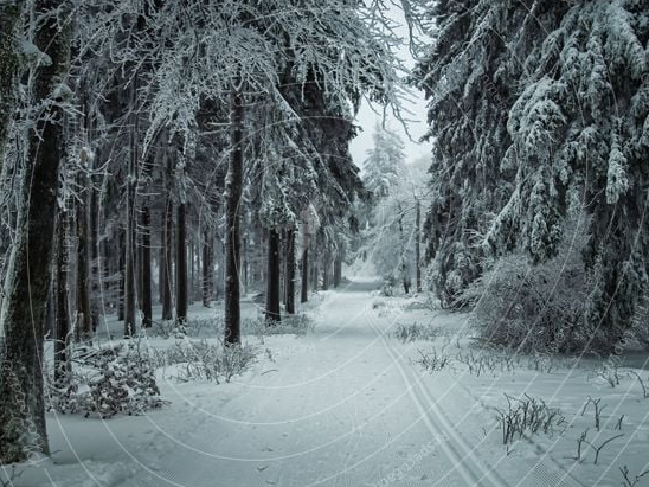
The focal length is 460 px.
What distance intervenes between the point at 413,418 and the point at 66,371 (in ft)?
15.1

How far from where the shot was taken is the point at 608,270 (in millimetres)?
9656

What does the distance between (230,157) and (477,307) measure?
23.5ft

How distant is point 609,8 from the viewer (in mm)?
7969

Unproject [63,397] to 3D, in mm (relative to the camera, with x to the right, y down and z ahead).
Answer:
(-3435, 2026, 5787)

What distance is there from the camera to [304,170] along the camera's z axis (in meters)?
14.0

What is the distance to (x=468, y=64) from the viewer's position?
14.0m

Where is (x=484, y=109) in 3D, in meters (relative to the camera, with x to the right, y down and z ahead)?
(5.35, -4.46, 15.73)

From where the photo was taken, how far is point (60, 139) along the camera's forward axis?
4613mm

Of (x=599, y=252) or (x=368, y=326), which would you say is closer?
(x=599, y=252)

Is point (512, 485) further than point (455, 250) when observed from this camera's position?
No

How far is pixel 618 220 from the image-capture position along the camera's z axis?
972 cm

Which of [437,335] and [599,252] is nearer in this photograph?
[599,252]

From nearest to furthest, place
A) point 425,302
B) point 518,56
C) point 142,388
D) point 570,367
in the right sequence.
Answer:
point 142,388
point 570,367
point 518,56
point 425,302

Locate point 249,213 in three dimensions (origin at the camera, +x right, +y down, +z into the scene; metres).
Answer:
(-2.82, -1.08, 16.94)

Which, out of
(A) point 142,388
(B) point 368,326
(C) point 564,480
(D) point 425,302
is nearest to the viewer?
(C) point 564,480

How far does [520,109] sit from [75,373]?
8.73 metres

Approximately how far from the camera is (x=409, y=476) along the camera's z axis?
3670 mm

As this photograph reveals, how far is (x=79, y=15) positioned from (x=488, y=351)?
940 cm

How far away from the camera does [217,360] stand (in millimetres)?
8541

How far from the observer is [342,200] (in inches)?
704

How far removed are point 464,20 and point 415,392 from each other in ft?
38.4

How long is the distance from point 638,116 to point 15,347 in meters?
9.96
